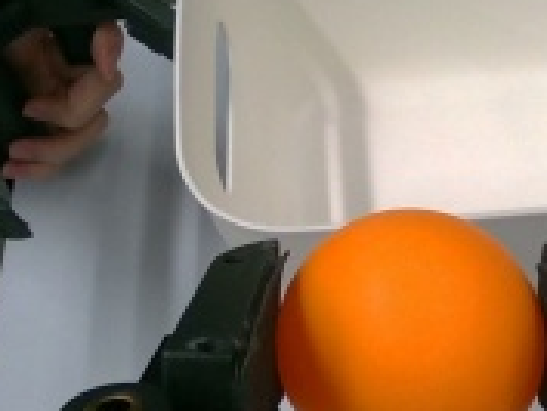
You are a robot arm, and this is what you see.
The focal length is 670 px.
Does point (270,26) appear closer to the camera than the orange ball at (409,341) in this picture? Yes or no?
No.
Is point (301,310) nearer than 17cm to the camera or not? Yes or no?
Yes.
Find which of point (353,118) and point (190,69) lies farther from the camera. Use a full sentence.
Seen from the camera, of point (353,118) and point (190,69) the further one is point (353,118).
